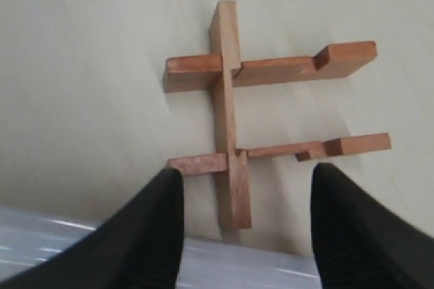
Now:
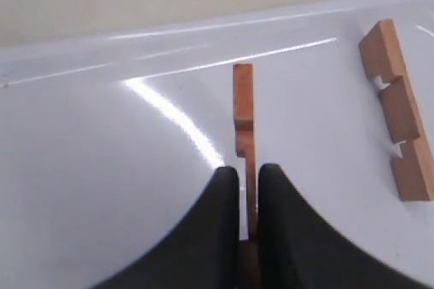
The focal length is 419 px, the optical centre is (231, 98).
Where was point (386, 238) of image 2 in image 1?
out of view
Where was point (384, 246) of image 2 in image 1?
out of view
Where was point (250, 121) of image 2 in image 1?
moved
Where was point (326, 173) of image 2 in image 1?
out of view
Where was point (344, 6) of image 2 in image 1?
hidden
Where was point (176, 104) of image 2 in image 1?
out of view
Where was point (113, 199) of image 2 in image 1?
out of view
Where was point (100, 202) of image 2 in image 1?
out of view
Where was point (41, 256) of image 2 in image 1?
out of view
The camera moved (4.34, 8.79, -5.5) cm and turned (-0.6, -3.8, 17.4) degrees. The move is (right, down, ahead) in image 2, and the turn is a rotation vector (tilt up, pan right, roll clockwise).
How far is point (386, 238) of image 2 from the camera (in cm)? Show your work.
Same point in image 1: out of view, so can't triangulate
Depth by eye: about 18.6 cm
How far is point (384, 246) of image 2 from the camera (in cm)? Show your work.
Same point in image 1: out of view, so can't triangulate
Depth by eye: about 18.5 cm
